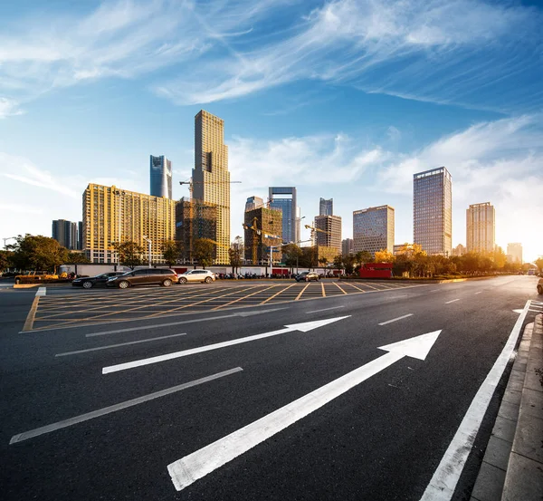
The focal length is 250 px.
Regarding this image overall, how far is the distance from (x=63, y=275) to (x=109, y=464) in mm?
39357

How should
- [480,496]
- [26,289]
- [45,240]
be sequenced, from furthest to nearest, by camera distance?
[45,240] → [26,289] → [480,496]

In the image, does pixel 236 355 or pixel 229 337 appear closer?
pixel 236 355

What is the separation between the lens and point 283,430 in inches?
108

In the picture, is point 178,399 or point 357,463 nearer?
point 357,463

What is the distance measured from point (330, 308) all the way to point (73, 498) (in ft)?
32.4

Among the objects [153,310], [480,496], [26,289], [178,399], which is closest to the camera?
[480,496]

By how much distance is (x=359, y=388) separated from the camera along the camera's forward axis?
148 inches

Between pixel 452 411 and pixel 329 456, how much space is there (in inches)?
76.2

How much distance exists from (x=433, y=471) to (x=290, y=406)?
1580mm

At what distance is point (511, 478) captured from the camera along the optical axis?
2.04 m

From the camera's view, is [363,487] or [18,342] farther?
[18,342]

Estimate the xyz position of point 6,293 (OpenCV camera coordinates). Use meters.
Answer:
(-17.46, 2.86, 16.44)

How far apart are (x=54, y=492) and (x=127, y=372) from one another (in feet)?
8.13

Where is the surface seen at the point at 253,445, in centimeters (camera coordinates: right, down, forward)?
(-18, 196, 251)

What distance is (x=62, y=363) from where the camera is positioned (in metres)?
4.67

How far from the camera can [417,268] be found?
40.7 meters

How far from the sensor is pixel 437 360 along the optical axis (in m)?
4.96

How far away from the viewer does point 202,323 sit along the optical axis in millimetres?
7910

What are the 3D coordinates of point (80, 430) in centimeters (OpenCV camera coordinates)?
(-213, 200, 277)

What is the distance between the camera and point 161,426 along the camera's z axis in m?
2.85

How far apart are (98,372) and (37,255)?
154ft

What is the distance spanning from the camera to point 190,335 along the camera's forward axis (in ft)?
21.5
